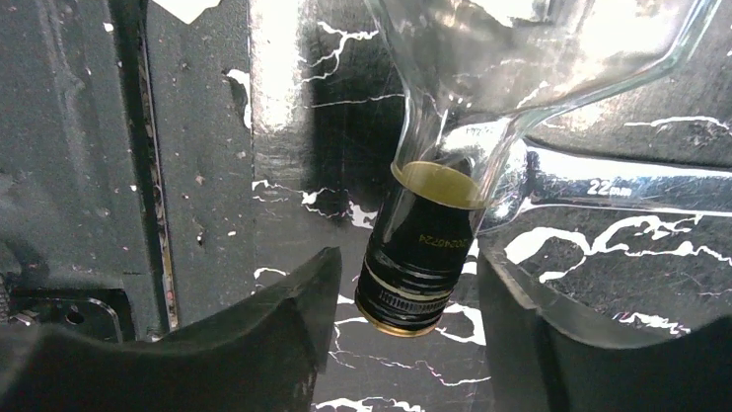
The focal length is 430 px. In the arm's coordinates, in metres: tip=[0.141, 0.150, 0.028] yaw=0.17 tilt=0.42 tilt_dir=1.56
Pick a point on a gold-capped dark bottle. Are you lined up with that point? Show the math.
Gold-capped dark bottle: pixel (431, 212)
Going straight down, the gripper lands at: (407, 251)
Offset right in the image ≈ 0.005 m
Offset up in the image ≈ 0.029 m
Image right, in the arm's axes = (cos(yaw), sin(yaw)) = (cos(0.17), sin(0.17)) = (0.986, 0.169)
Image up, in the arm's axes = (-sin(yaw), cos(yaw)) = (-0.169, 0.986)
Move = offset right × image right + offset up × image up = 0.005 × (0.986, 0.169) + 0.029 × (-0.169, 0.986) = (0.000, 0.029) m
New position = tip + move = (0.141, 0.150) + (0.000, 0.029) = (0.141, 0.179) m
Distance to move = √(0.000² + 0.029²) = 0.029 m
Lined up (within 0.02 m)? 0.029 ≥ 0.02, so no
